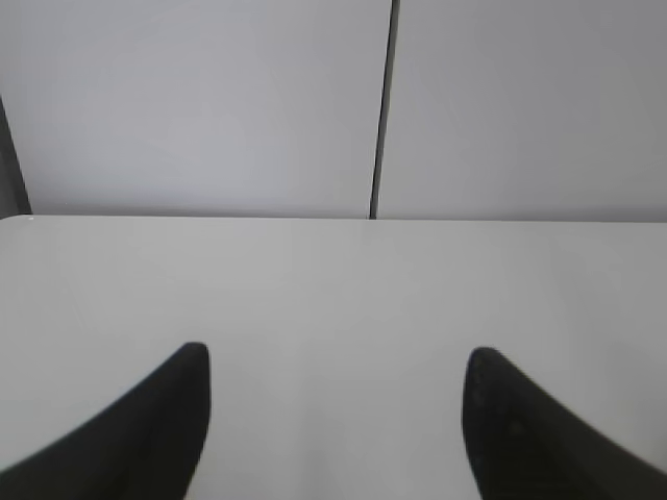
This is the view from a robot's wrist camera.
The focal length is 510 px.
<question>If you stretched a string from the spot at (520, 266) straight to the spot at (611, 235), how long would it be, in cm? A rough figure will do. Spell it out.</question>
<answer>Fourteen centimetres.</answer>
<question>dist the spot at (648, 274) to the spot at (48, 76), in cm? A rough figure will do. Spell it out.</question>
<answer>Sixty-three centimetres.</answer>
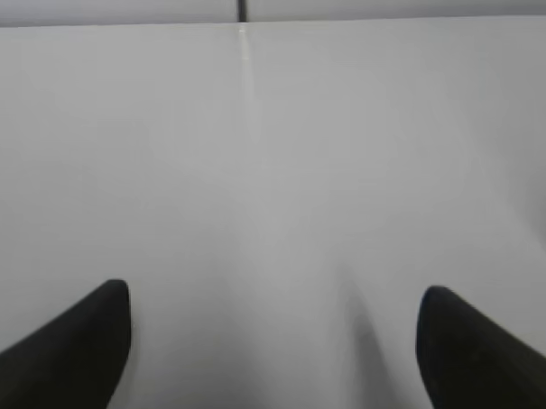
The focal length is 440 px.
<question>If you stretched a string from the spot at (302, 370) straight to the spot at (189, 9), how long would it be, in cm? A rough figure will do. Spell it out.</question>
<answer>Thirty-two centimetres.</answer>
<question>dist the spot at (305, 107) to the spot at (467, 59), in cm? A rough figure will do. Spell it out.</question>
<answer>Fifteen centimetres.</answer>
